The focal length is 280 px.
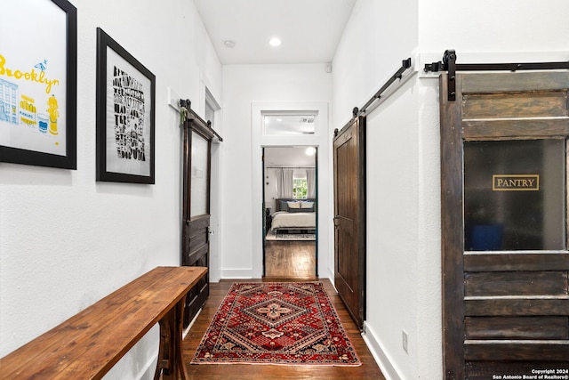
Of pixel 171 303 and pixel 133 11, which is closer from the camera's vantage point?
pixel 171 303

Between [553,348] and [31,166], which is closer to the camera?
[31,166]

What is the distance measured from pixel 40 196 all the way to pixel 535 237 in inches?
94.7

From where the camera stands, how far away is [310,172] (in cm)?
1064

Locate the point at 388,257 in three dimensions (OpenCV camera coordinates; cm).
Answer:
(75, 49, 205)

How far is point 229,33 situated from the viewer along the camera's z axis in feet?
11.1

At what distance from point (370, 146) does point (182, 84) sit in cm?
177

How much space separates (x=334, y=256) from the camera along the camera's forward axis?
374 cm

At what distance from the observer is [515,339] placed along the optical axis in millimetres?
1560

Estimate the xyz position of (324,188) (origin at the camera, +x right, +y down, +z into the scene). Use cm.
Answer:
(59, -3, 421)

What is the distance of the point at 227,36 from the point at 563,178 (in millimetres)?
3450

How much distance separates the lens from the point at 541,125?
1.54m

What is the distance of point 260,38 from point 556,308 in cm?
368

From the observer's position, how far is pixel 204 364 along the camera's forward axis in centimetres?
212

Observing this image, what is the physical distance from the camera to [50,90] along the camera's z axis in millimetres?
1074

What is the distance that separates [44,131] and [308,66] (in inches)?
149

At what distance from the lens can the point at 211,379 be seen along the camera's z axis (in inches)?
77.3

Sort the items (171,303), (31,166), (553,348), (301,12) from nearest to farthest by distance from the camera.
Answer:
(31,166), (171,303), (553,348), (301,12)

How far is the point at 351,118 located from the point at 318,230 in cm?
185

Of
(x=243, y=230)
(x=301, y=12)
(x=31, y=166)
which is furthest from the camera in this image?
(x=243, y=230)

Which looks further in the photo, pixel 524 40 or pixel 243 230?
pixel 243 230

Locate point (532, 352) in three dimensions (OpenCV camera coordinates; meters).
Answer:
(1.36, 0.89, 1.55)

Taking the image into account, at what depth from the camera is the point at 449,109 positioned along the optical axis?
1.53 metres
